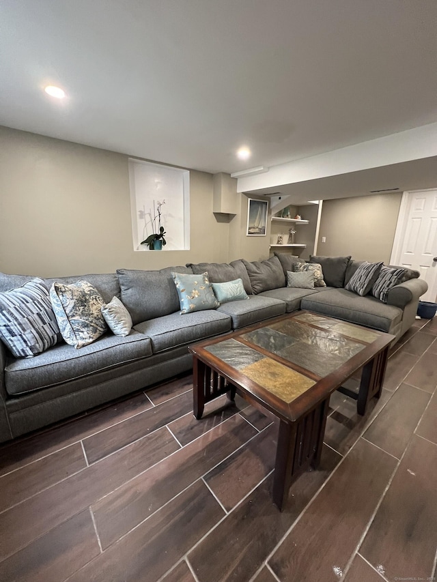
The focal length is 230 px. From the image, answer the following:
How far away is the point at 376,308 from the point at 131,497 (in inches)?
108

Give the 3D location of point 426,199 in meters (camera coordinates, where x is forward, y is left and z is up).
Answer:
(3.91, -3.48, 1.53)

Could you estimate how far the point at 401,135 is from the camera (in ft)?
6.96

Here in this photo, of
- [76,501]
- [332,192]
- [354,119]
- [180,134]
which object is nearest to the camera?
[76,501]

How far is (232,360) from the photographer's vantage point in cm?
141

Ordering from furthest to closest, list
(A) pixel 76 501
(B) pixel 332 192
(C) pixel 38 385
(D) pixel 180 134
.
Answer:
(B) pixel 332 192, (D) pixel 180 134, (C) pixel 38 385, (A) pixel 76 501

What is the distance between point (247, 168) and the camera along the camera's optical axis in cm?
339

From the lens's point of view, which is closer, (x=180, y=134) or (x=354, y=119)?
(x=354, y=119)

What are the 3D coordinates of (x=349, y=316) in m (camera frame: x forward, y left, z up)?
(2.73, -1.53, -0.30)

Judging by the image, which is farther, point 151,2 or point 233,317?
point 233,317

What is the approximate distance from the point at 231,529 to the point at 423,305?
402 cm

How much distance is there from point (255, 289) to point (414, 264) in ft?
10.3

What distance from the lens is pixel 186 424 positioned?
1.57m

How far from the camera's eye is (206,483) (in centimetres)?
120

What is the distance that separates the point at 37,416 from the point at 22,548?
24.9 inches

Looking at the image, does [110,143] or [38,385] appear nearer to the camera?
[38,385]

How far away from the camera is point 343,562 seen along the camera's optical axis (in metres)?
0.91

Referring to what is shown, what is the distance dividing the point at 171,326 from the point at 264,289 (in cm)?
177

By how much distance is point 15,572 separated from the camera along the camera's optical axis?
34.7 inches

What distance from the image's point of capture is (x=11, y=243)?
2408mm

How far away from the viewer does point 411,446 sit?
1.43m

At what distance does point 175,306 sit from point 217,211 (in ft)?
6.89

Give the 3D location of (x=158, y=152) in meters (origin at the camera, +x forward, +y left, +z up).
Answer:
(2.83, 0.73, 1.68)
